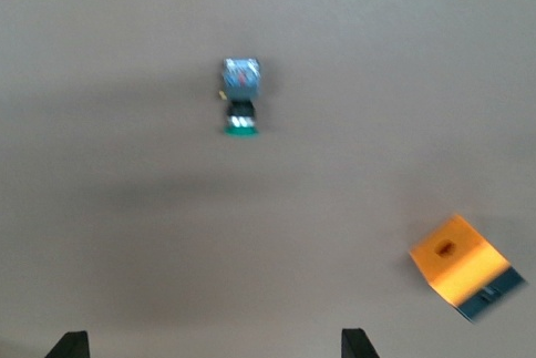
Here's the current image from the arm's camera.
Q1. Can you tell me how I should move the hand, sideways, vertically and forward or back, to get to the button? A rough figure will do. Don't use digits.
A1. Eleven millimetres right, one hundred thirteen millimetres up, two hundred eighty-eight millimetres forward

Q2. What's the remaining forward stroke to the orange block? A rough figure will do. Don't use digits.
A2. Two hundred fifty-nine millimetres

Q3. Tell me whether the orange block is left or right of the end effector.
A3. Right

